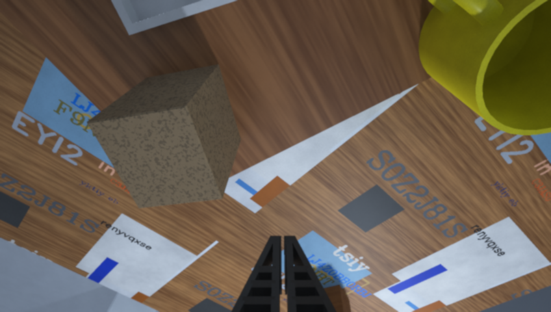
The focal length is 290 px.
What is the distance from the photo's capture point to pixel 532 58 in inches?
7.18

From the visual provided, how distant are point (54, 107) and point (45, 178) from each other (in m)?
0.089

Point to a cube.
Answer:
(338,298)

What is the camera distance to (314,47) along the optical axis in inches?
8.01

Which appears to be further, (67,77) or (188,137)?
(67,77)

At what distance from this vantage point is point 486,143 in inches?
9.37

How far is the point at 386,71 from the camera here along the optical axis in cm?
21.0

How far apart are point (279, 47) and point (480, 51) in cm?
12.1

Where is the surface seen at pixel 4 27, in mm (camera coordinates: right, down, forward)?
(-197, -93, 208)

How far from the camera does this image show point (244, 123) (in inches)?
9.45

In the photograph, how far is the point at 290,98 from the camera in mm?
225

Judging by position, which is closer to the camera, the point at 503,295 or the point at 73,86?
the point at 73,86

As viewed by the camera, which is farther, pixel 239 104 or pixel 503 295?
pixel 503 295

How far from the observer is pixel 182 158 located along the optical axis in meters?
0.167

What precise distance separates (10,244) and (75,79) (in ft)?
5.760

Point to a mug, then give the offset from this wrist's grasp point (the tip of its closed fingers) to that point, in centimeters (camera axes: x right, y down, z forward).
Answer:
[510,67], offset (15.7, -9.4, 8.3)

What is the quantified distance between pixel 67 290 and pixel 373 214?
2002 mm

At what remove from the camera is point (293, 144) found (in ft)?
0.815

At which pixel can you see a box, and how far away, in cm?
(171, 137), 16.0 cm

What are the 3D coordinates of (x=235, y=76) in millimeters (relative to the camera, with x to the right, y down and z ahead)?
(-30, -60, 218)
